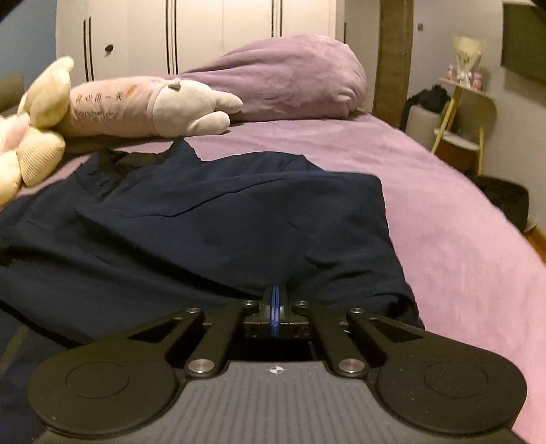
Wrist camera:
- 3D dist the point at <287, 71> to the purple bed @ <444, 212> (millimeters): 497
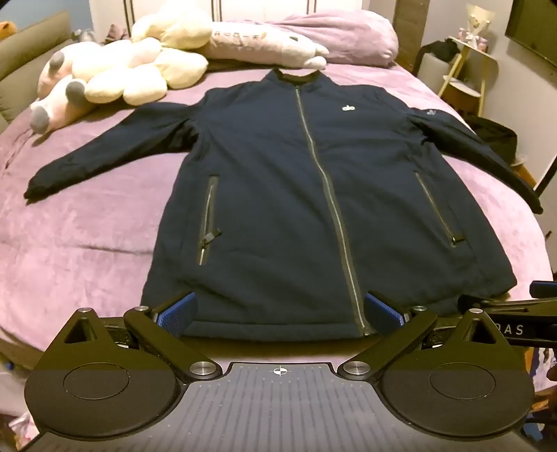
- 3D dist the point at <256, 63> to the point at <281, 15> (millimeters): 1486
